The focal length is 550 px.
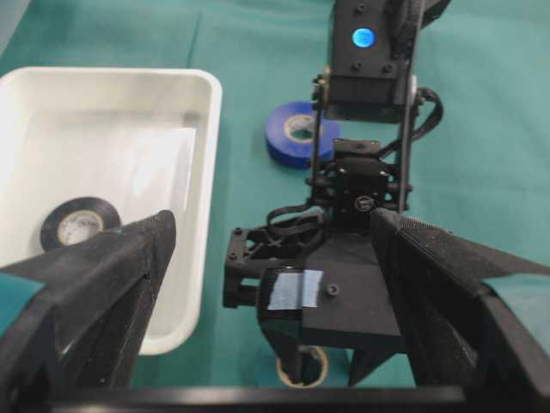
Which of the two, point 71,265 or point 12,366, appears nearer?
point 12,366

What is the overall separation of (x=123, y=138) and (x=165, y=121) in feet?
0.151

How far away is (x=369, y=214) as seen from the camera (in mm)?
295

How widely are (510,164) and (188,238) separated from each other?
0.322m

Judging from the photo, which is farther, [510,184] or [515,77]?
[515,77]

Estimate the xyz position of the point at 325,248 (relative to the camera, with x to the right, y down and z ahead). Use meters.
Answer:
(0.030, 0.024, 0.285)

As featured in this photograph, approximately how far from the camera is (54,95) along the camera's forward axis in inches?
22.07

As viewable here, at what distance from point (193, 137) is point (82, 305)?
0.458 metres

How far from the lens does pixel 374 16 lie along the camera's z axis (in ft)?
0.950

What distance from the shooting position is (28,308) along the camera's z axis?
0.308 feet

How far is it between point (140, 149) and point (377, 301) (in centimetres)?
35.7

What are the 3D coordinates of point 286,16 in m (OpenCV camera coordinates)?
(0.023, -0.226, 0.664)

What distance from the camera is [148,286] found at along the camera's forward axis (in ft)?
0.476

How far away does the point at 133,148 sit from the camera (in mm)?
545

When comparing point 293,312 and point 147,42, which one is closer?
point 293,312

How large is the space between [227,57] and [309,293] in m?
0.427

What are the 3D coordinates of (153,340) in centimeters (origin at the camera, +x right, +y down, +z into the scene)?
(-8.2, 9.9, 39.2)

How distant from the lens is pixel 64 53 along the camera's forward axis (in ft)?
2.042

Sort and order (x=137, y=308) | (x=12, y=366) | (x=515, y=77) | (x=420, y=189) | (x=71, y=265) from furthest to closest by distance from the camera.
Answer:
1. (x=515, y=77)
2. (x=420, y=189)
3. (x=137, y=308)
4. (x=71, y=265)
5. (x=12, y=366)

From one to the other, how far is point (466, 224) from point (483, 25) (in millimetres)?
296

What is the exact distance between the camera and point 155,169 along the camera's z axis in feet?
1.741

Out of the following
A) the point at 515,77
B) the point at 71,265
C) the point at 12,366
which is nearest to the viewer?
the point at 12,366

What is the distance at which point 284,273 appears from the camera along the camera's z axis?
27.3 cm
